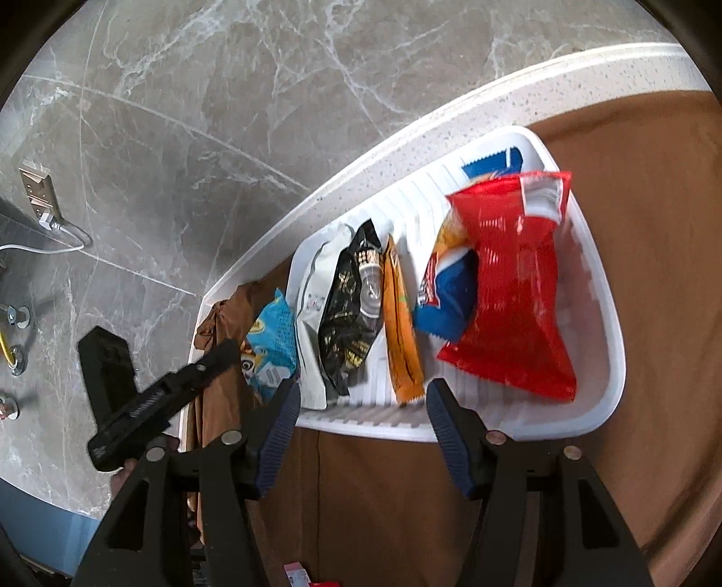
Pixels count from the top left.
camera to the white bag near (316, 306) distance pls
Round it. Its depth is about 23 cm.
how far away is the white counter near (405, 135) from the camera in this shot
Round it. Maybe 18 cm.
For the red bag near (515, 280) and the black bag near (352, 306), which is farther from the camera? That's the black bag.
With the orange packet near (400, 325) as zero, what's the depth of point (424, 224)? Round it. Point (424, 224) is 3 cm farther back.
If you stretched a string from the black bag near (352, 306) straight to the red bag near (515, 280), how long would it be? Round it. Roughly 13 cm.
How far from the camera would you say the blue-and-orange bag near (446, 294) is? Round it. Roughly 15 cm from the viewpoint.
Point (293, 408) is less than 20 cm from camera, true? Yes or no? Yes.
